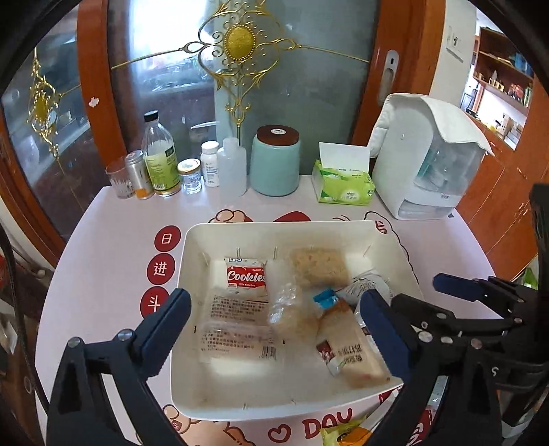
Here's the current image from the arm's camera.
Width-wise, the teal canister at (277, 144) comes in at ten centimetres.
From the viewpoint of this photo, the teal canister at (277, 144) is thirty-eight centimetres away.
From where the picture was taken, the white bin at (288, 387) is about twenty-two centimetres away.
From the teal canister at (277, 144) to the white bin at (288, 387) it is forty centimetres.
